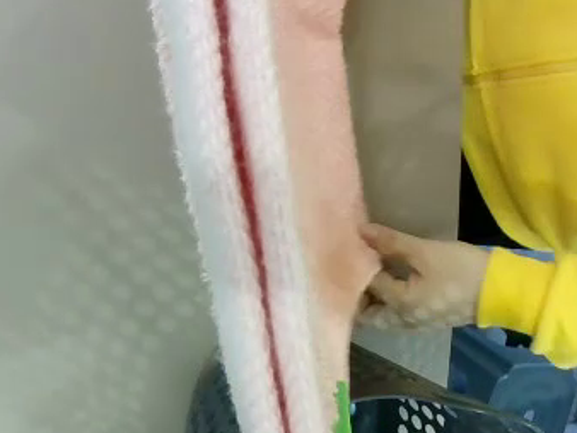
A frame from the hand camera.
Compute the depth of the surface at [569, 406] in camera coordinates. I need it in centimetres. 130.9 centimetres
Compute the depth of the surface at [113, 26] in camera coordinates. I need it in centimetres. 46.1 centimetres
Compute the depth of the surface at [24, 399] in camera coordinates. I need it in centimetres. 48.1 centimetres
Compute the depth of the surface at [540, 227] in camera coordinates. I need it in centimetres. 56.3 centimetres
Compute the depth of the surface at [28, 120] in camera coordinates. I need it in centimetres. 45.1 centimetres
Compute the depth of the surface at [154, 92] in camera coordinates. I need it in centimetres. 47.9 centimetres
